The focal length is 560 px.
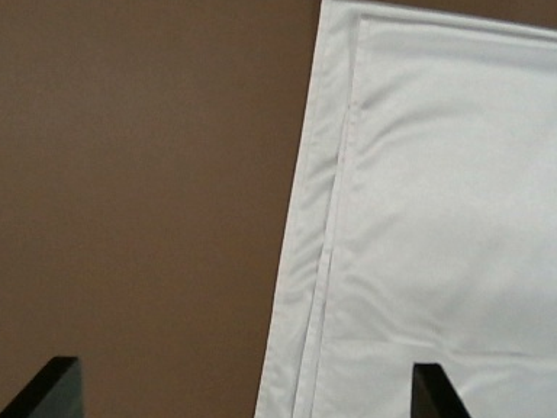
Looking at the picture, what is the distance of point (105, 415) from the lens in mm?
634

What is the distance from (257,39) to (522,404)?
502 millimetres

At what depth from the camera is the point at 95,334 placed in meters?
0.63

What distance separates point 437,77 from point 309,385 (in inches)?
14.41

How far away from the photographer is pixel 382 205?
0.62 metres

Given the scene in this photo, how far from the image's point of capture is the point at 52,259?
62.0cm

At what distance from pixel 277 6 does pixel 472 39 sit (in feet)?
0.71

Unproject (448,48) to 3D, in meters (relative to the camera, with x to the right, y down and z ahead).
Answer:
(0.187, -0.176, 0.605)

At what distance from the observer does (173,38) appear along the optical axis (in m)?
0.60

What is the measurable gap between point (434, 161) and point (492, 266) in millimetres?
133

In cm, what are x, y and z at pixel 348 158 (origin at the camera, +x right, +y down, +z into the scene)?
(7.7, -5.5, 61.3)

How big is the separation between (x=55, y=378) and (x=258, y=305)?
49.2cm

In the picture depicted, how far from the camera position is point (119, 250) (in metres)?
0.62

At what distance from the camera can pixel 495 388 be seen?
0.64 meters

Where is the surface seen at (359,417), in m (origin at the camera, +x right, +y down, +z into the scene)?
(0.089, 0.230, 0.634)

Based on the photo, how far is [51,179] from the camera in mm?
613

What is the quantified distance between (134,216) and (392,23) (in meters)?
0.35

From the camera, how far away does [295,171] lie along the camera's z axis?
615mm
